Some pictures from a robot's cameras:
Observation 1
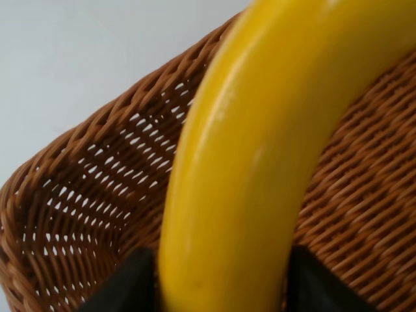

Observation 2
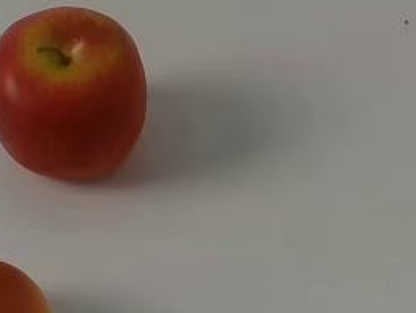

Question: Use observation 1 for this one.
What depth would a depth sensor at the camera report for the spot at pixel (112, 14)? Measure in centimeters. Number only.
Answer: 28.5

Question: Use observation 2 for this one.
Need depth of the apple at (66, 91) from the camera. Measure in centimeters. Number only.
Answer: 44.5

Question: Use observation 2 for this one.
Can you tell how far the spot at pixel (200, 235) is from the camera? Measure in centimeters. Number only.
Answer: 46.5

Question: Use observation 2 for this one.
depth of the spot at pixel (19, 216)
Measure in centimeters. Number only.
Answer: 47.3

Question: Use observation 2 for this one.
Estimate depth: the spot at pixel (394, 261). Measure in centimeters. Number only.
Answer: 45.4

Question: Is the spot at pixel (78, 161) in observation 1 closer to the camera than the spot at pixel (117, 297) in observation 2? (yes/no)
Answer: Yes.

